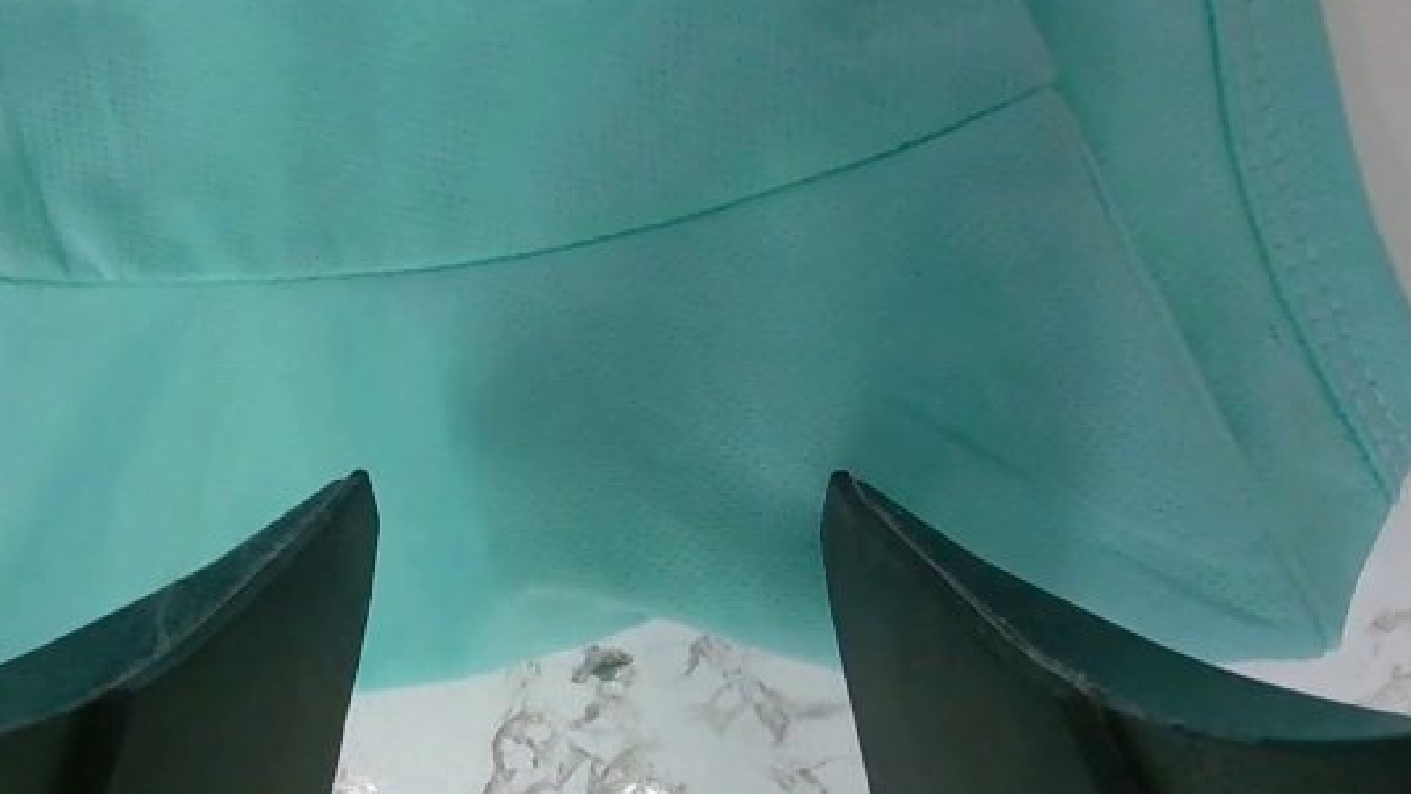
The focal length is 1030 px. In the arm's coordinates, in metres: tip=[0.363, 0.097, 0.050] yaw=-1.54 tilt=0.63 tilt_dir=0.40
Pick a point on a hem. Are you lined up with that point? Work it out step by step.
Hem: at (639, 576)
Spot straight below the gripper: (635, 448)
Gap right in the picture ≈ 0.001 m
Gap up in the picture ≈ -0.023 m
Picture right, in the arm's axes = (cos(yaw), sin(yaw)) = (cos(-1.54), sin(-1.54)) = (0.031, -1.000)
Picture up, in the arm's axes = (-sin(yaw), cos(yaw)) = (1.000, 0.031)
Move = gap right × picture right + gap up × picture up = 0.001 × (0.031, -1.000) + (-0.023) × (1.000, 0.031) = (-0.023, -0.002) m
New position = tip + move = (0.363, 0.097) + (-0.023, -0.002) = (0.340, 0.095) m
Length of the move = √((-0.023)² + (-0.002)²) = 0.023 m
Lined up (within 0.02 m)? 0.023 ≥ 0.02, so no
